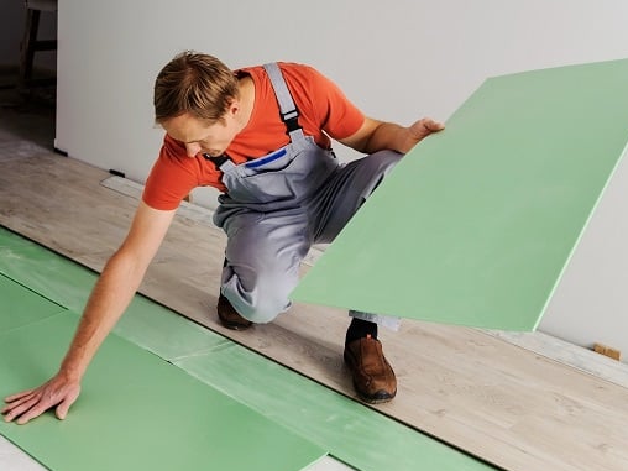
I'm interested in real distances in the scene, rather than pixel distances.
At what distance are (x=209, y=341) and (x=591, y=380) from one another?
1170 mm

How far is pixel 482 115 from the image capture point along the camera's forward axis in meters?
2.03

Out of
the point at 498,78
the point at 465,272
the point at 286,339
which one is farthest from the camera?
the point at 286,339

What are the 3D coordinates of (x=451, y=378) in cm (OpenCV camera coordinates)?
(41, 43, 263)

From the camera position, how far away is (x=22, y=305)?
2.80m

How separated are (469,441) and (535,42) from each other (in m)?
1.32

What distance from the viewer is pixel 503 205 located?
152 cm

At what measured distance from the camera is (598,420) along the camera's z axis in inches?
96.9

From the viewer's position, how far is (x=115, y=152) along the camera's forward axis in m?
4.40

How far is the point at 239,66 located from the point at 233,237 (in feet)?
4.09

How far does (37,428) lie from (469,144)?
1215mm

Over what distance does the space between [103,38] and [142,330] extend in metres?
2.10

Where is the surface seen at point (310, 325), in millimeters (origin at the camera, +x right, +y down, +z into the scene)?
(-10, 297, 2912)

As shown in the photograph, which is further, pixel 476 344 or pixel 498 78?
pixel 476 344

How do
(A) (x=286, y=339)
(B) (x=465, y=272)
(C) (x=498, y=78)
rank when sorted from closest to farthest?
(B) (x=465, y=272)
(C) (x=498, y=78)
(A) (x=286, y=339)

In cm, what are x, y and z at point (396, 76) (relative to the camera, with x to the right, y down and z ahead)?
(30, -58, 322)

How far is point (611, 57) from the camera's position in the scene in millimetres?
2707

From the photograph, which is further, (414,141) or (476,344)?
(476,344)

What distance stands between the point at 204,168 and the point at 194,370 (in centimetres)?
58

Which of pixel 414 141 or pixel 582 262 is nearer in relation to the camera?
pixel 414 141

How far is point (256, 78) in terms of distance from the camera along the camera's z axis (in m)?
2.41

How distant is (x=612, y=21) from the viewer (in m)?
2.69

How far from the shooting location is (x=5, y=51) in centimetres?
648
